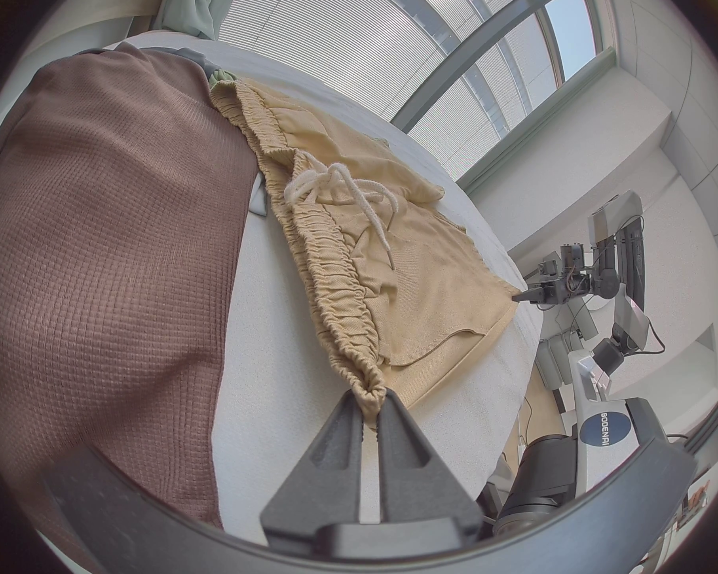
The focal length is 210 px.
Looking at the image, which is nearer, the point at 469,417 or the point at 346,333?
the point at 346,333

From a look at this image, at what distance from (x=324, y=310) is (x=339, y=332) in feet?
0.043

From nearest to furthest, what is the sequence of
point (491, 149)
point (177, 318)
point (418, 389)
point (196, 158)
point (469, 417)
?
point (177, 318) < point (196, 158) < point (418, 389) < point (469, 417) < point (491, 149)

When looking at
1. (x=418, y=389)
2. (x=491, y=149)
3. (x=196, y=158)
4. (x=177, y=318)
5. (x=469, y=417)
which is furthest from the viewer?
(x=491, y=149)

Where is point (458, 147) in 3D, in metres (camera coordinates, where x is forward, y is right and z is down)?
(1.485, 0.878, -1.248)

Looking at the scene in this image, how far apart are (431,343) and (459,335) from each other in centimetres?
5.2

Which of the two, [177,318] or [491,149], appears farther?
[491,149]

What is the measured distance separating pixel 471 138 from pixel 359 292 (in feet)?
6.878

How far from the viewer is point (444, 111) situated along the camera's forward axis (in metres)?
1.159

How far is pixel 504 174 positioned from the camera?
161.9 centimetres

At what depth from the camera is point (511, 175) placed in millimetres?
1578

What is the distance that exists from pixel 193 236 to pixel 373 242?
11.8cm

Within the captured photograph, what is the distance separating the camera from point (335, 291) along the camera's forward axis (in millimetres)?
101

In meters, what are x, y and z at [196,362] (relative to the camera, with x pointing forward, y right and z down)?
(0.068, -0.067, 0.031)

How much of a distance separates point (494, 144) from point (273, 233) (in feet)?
7.691

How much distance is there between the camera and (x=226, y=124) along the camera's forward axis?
0.433ft

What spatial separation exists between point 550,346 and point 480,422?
2594 millimetres

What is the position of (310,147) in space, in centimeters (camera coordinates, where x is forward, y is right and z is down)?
(17.4, -4.8, -13.6)

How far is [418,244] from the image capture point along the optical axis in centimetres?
25.5

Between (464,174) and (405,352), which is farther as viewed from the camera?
(464,174)

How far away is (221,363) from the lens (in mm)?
80

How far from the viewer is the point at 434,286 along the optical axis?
0.223m

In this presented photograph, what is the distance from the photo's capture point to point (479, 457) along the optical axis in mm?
144
